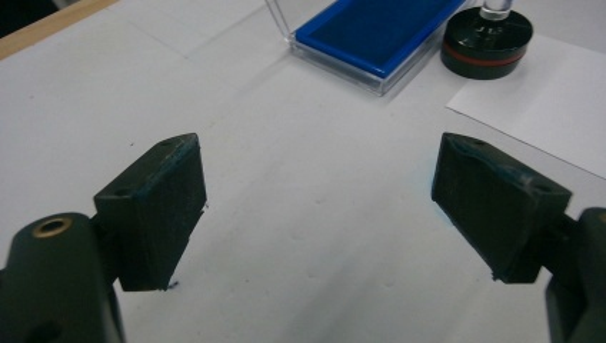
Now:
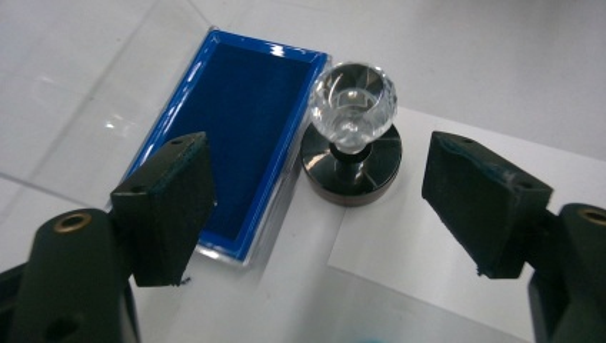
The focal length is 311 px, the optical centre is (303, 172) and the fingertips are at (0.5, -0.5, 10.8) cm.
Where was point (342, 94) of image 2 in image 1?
out of view
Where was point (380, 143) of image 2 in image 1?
[514, 26]
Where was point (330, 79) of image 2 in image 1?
out of view
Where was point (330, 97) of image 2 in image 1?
out of view
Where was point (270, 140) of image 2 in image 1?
[427, 17]
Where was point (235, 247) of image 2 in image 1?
[381, 68]
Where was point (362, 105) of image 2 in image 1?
out of view
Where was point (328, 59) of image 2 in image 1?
out of view
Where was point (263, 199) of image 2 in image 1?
[409, 49]
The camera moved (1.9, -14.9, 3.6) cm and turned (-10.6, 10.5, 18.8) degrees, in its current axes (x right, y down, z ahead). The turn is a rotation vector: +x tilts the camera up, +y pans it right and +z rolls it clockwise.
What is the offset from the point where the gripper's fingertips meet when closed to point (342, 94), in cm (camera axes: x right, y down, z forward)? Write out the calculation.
Match in image 1: out of view, so can't triangulate
Estimated depth ≈ 12.2 cm
Right of the camera = (x - centre x) * depth / focal length = (342 - 303) * 12.2 / 311 = 1.5 cm
Down from the camera = (y - centre y) * depth / focal length = (94 - 172) * 12.2 / 311 = -3.1 cm
From the fingertips = (right, down, depth) - fingertips = (1.5, -3.1, 12.2) - (0.5, -0.5, 10.8) = (1.0, -2.6, 1.4) cm
Between the fingers? no
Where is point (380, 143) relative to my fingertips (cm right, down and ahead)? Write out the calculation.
Match in image 1: (514, 26)
Lens distortion: small
Without the rotation = (514, 26) rotated by (10.6, -10.5, -18.8) degrees = (393, -89)
Shift in y = -89 - 143 = -232 px
Pixels from centre = -89 - 172 = -261 px
Depth = (focal length * move down - pixels from centre * move ahead) / shift = (311 * (-14.9) - (-261) * 3.6) / (-232) = (-4633.9 - (-939.6)) / (-232) = -3694.3 / (-232) = 15.9 cm
Right of the camera = (x - centre x) * depth / focal length = (380 - 303) * 15.9 / 311 = 3.9 cm
Down from the camera = (y - centre y) * depth / focal length = (143 - 172) * 15.9 / 311 = -1.5 cm
From the fingertips = (right, down, depth) - fingertips = (3.9, -1.5, 15.9) - (0.5, -0.5, 10.8) = (3.4, -1.0, 5.1) cm
Between the fingers? no
